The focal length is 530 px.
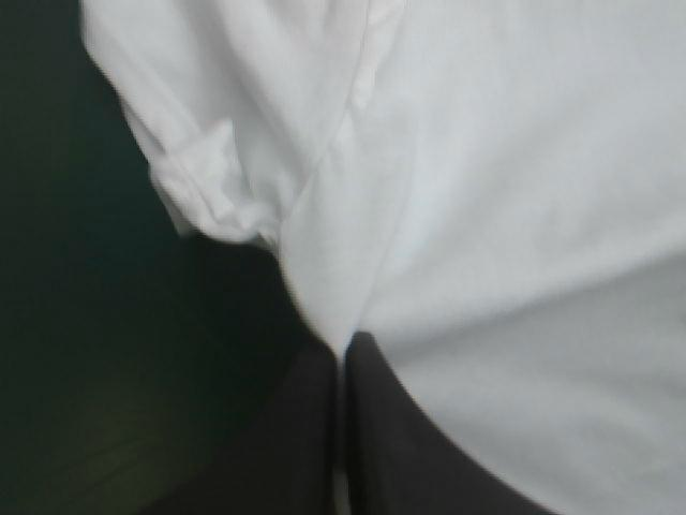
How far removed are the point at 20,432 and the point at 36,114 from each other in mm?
145

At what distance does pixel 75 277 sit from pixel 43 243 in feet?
0.07

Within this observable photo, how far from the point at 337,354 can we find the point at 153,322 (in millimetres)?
162

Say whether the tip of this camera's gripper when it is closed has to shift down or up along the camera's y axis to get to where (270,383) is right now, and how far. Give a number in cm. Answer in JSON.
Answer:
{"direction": "down", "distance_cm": 3.8}

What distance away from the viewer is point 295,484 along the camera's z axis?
64 mm

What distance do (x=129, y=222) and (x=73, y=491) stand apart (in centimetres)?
12.5

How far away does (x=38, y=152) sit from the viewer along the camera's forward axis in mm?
245

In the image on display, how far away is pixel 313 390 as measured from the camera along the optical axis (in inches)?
3.54

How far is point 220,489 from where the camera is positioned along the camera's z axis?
63 millimetres

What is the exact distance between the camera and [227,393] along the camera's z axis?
242 mm

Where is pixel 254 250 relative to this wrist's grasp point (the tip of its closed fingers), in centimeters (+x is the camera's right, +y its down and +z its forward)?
(-4.0, -2.3, 12.1)

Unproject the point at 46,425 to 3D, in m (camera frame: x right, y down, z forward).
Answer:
(-0.132, 0.088, 0.243)

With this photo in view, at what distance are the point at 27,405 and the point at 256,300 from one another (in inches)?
4.49

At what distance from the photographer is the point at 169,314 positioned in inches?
9.53

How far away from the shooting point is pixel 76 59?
0.807 feet

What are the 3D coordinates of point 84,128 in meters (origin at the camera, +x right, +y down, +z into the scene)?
(-0.116, -0.047, 0.245)

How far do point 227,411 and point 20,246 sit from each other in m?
0.12

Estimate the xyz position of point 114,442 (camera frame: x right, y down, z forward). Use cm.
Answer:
(-10.2, 9.6, 24.3)

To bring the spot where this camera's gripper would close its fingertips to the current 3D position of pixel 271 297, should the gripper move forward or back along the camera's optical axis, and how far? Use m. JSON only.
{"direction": "forward", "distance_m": 0.122}

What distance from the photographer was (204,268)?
0.24 m

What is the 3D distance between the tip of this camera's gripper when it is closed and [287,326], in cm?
12.4

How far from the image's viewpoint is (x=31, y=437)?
0.798ft
